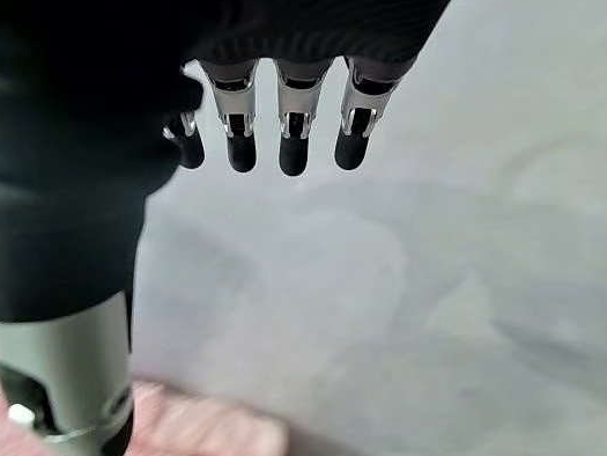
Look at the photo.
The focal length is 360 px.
range to the spot at (253,383)	31.6 centimeters
range to the spot at (556,357)	35.8 centimeters
the spot at (84,342) distance from viewpoint	7.0 centimeters
